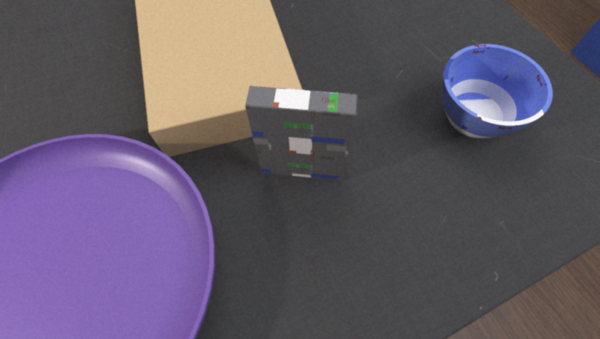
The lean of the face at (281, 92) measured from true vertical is 90 degrees.
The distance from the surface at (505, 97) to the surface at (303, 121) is 9.3 inches.
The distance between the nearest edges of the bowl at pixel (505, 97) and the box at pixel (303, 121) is 4.0 inches.
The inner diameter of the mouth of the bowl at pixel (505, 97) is 3.4 inches.
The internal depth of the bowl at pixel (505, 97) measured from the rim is 1.9 inches.
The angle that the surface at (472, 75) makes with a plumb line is 24 degrees.
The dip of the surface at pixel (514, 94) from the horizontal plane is 66 degrees.
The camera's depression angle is 63 degrees.
